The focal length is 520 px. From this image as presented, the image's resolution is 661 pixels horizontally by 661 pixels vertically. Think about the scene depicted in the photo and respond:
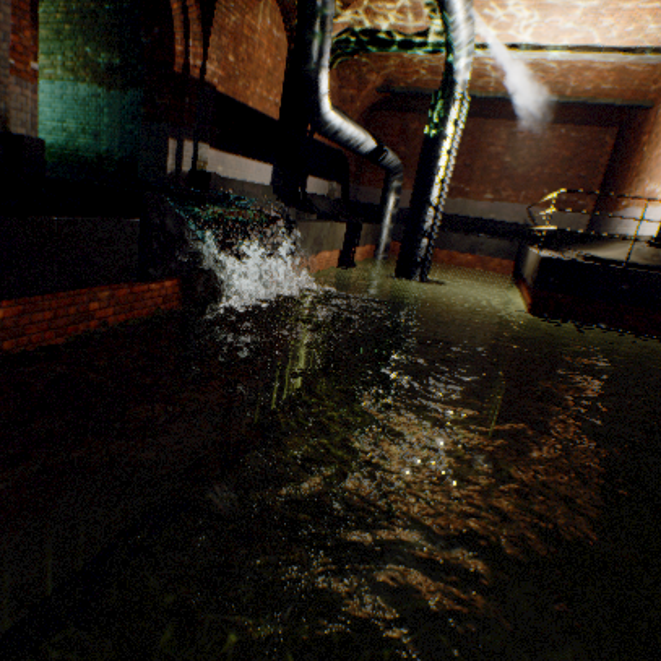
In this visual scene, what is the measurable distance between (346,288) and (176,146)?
7.67 metres

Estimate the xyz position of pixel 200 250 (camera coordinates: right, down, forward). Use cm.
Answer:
(-181, -108, 704)

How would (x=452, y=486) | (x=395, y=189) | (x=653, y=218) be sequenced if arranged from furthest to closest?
(x=395, y=189), (x=653, y=218), (x=452, y=486)

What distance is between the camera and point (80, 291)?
5.01 meters

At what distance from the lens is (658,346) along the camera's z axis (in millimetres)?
11326

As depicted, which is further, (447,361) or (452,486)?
(447,361)

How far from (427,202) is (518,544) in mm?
8304

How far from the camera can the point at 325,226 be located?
1261cm

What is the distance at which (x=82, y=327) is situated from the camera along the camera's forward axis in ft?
16.8

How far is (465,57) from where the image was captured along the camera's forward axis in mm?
13172

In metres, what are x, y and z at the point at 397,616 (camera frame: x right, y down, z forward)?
(0.99, 4.39, 7.86)

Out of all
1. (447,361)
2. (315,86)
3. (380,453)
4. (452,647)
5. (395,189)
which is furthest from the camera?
(447,361)

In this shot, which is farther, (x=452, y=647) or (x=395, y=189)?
(x=395, y=189)

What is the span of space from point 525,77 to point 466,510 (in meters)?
12.9

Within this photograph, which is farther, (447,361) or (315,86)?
(447,361)

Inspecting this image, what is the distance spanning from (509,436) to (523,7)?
354 inches

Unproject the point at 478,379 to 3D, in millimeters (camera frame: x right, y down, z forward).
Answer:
(4879, 1723, 18430)

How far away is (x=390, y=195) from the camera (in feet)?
61.7

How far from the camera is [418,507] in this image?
422 inches

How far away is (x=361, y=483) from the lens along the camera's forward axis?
11102mm

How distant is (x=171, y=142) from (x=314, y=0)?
3396 millimetres

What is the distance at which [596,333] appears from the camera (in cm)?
1157

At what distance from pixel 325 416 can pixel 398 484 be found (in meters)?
2.94
